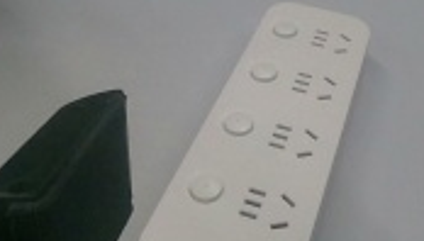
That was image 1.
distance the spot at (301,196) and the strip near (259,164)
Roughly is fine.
About 25 mm apart.
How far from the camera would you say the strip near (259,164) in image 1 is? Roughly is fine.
About 252 mm from the camera.
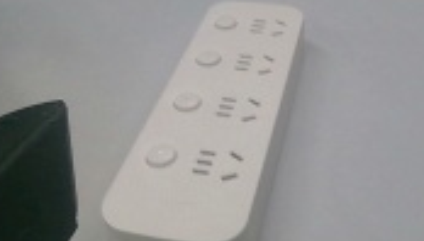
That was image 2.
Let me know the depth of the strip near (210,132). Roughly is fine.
It's roughly 276 mm from the lens.
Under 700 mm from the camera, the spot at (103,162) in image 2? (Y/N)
Y
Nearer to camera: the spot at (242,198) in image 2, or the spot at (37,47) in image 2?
The spot at (242,198) in image 2 is closer.
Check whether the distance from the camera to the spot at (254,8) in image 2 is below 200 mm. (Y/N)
N
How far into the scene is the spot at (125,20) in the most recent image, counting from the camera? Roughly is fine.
It's roughly 430 mm from the lens.
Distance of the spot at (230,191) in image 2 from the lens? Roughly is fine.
Roughly 245 mm from the viewpoint.
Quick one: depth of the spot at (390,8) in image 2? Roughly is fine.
Its depth is about 421 mm.
